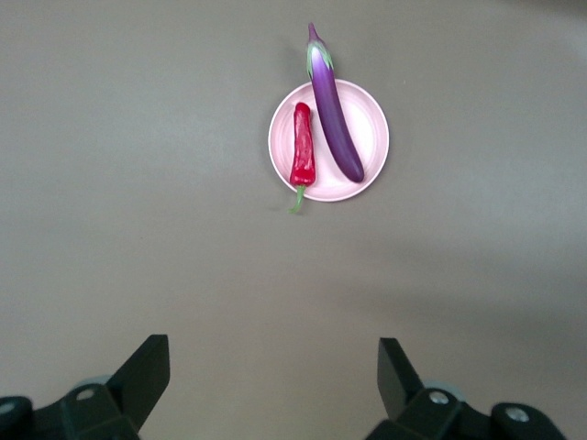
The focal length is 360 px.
Depth estimate for point (193, 146), please. Answer in inches. A rough figure will do.
~25 in
the depth at point (169, 423) (inches)? A rough figure will do.
~27 in
Depth of point (548, 236) from the viewer (inches)? A rough figure will do.
~24 in
Could you estimate how far point (63, 166) is from the camera (inches)? A rough figure will do.
~25 in
